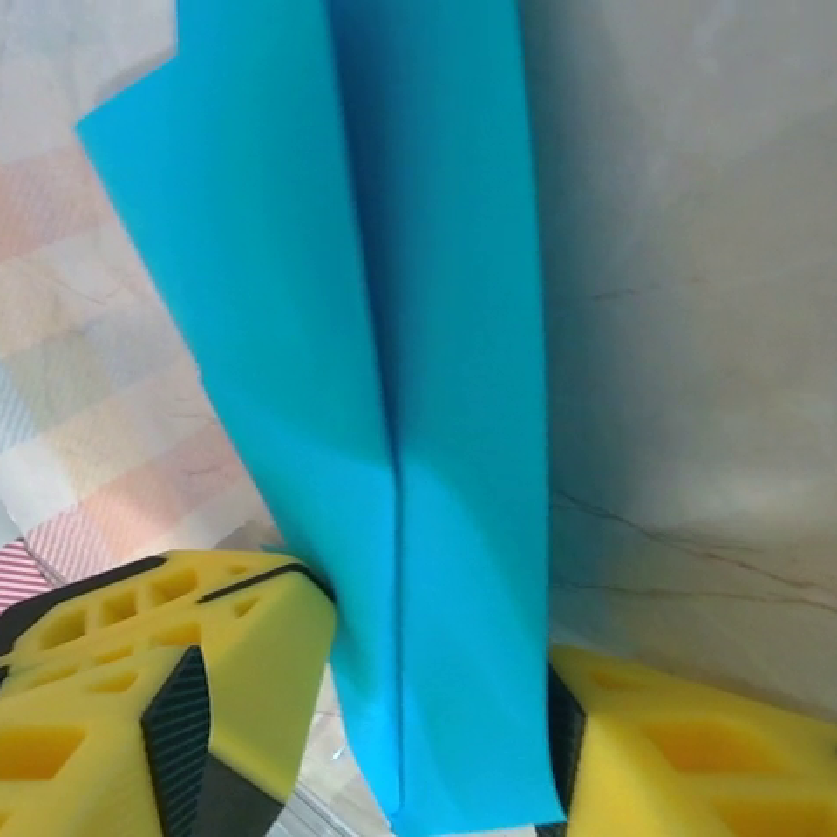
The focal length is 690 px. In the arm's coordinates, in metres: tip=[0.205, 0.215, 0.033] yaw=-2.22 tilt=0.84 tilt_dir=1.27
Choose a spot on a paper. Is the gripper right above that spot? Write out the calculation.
Paper: at (375, 314)
Going straight down, the gripper lands at: (445, 602)
Error right in the picture ~ -0.017 m
Error up in the picture ~ 0.041 m
Picture right, in the arm's axes = (cos(yaw), sin(yaw)) = (cos(-2.22), sin(-2.22)) = (-0.605, -0.797)
Picture up, in the arm's axes = (-sin(yaw), cos(yaw)) = (0.797, -0.605)
Move = error right * picture right + error up * picture up = -0.017 * (-0.605, -0.797) + 0.041 * (0.797, -0.605) = (0.043, -0.011) m
Goal = tip + move = (0.205, 0.215) + (0.043, -0.011) = (0.248, 0.204) m
Distance to move = sqrt(0.043**2 + (-0.011)**2) = 0.044 m
Lined up (within 0.02 m)? 0.044 >= 0.02, so no
